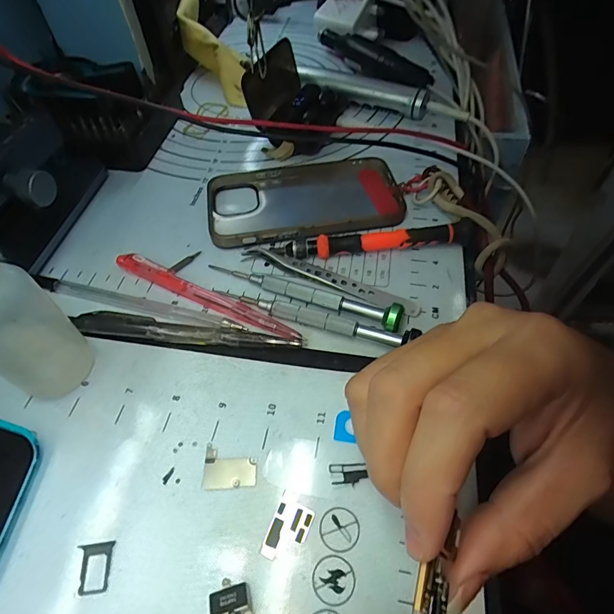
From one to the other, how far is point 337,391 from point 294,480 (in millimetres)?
47

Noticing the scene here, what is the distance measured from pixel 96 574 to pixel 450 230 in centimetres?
25.1

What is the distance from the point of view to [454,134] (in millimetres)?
353

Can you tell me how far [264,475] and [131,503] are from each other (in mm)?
60

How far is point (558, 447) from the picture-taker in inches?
5.55

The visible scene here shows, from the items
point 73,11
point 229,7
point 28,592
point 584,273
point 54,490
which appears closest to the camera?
point 28,592

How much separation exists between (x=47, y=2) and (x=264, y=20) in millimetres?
255

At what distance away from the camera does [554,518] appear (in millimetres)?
136

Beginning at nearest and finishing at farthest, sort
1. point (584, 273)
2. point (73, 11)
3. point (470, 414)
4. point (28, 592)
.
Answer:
point (470, 414) → point (28, 592) → point (73, 11) → point (584, 273)

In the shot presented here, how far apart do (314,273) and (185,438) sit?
11.7cm

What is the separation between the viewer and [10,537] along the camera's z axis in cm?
17.4

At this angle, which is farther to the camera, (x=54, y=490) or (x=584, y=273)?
(x=584, y=273)

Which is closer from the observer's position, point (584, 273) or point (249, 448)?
point (249, 448)

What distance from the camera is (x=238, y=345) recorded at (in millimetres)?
222

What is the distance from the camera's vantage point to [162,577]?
0.166m

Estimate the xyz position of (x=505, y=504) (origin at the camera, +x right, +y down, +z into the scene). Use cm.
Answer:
(6.8, 6.7, 13.9)

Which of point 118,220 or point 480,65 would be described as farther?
point 480,65

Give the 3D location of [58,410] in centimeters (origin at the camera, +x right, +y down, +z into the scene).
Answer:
(-12.7, 5.3, 20.8)

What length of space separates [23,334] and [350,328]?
0.509 ft

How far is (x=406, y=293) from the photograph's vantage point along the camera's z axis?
24.4cm

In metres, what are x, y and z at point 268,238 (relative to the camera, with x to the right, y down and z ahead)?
(-0.025, -0.045, 0.265)

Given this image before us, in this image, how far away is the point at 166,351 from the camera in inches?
8.96

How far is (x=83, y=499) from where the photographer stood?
0.183 meters
